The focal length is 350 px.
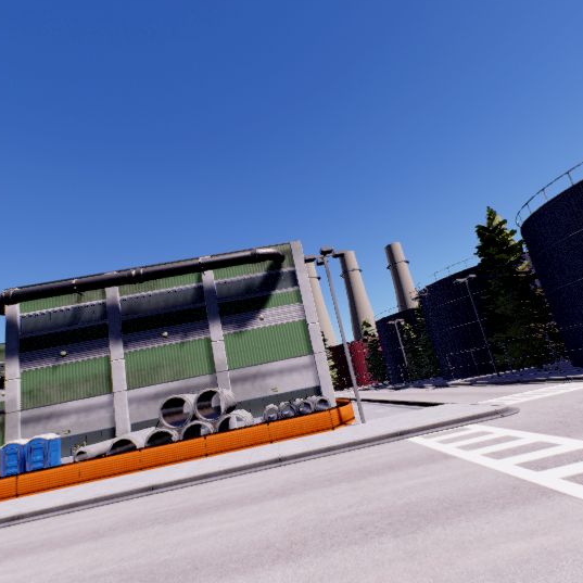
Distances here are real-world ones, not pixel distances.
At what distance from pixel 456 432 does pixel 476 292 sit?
32.0 metres

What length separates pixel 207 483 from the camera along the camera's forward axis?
498 inches

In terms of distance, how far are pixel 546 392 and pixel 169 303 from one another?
26437 mm

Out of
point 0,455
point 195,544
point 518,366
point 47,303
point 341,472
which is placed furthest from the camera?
point 518,366

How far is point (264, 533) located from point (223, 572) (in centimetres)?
146

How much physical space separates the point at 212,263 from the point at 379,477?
2232 cm

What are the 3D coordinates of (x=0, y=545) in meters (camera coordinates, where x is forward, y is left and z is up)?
(9.87, 8.64, -7.56)

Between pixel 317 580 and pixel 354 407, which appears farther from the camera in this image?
pixel 354 407

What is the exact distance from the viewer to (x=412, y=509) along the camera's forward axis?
22.2ft

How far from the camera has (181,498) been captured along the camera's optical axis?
1116cm

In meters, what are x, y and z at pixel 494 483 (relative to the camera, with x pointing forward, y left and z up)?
(7.28, -4.30, -4.10)

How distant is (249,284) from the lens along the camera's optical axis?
30.0 meters

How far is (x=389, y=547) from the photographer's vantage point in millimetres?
5457

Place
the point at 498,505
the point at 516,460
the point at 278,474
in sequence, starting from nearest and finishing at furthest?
the point at 498,505, the point at 516,460, the point at 278,474

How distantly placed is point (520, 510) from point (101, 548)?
9022 millimetres

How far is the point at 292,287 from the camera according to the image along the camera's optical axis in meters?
30.0

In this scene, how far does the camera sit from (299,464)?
12905 millimetres

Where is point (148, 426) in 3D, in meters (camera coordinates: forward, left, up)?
(26.26, 11.10, -10.47)

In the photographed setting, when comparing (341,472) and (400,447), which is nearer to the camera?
(341,472)

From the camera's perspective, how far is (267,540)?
21.8ft

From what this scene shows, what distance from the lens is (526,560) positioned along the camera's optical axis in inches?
175

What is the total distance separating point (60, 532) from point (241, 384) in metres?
17.6
